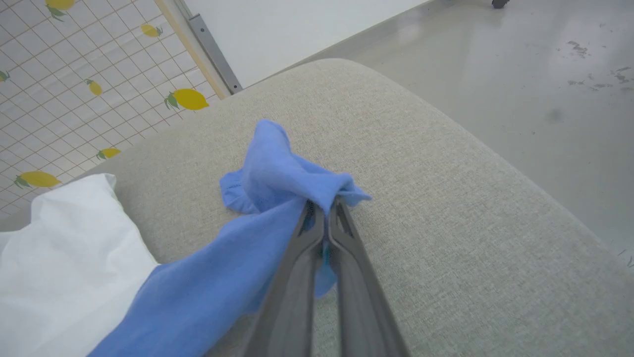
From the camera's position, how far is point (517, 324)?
0.125 metres

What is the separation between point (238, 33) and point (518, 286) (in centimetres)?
102.7

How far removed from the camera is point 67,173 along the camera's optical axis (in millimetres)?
802

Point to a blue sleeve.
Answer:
(277,173)

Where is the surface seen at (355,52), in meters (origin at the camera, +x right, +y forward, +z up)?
(0.176, 1.090, 0.558)

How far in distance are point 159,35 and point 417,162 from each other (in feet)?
2.556

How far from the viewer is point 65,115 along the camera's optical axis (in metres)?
0.690

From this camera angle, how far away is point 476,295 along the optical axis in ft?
0.449

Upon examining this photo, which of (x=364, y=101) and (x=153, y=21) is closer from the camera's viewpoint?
(x=364, y=101)

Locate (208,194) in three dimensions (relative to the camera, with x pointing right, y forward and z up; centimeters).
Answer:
(-10.5, 23.6, -1.7)

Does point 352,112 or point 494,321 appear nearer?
point 494,321

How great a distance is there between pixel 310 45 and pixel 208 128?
0.834 meters

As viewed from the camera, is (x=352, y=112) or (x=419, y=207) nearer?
(x=419, y=207)

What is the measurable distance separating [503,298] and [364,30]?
114.4cm

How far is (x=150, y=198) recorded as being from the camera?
25.6 centimetres

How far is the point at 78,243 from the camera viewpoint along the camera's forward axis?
7.67 inches

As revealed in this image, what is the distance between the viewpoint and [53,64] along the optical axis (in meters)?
0.603

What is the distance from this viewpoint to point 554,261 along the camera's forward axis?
0.138 m
